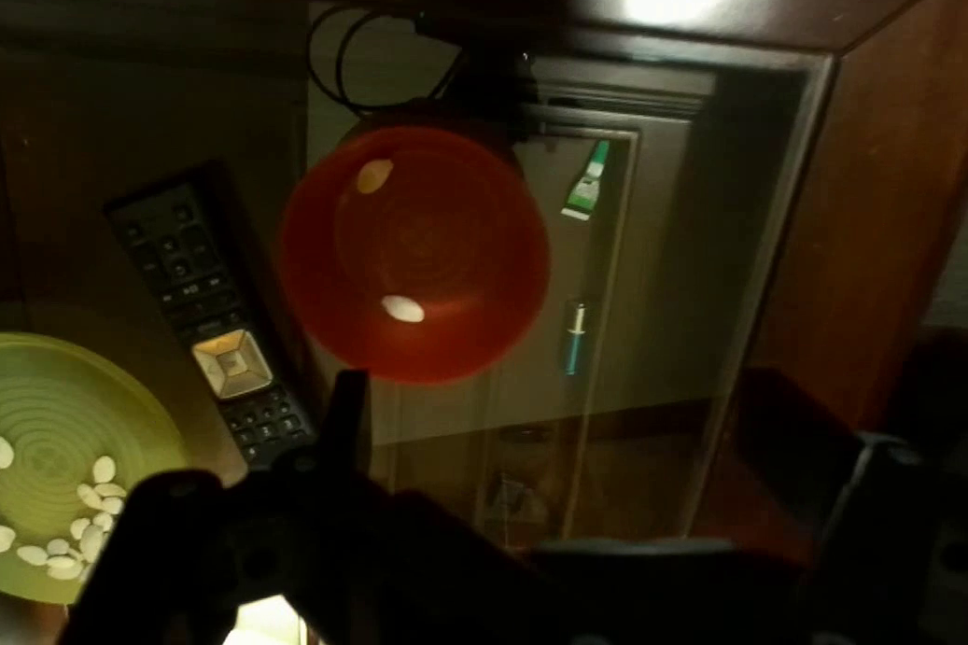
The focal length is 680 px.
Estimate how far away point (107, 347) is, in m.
0.39
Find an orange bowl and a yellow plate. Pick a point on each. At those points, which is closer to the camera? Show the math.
Orange bowl: pixel (425, 244), depth ≈ 33.8 cm
Yellow plate: pixel (52, 407), depth ≈ 39.1 cm
Comparison: 33.8 < 39.1
Closer to the camera: orange bowl
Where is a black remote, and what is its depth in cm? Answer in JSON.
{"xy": [205, 308], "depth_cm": 33.6}
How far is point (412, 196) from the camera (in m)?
0.33
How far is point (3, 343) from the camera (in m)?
0.37
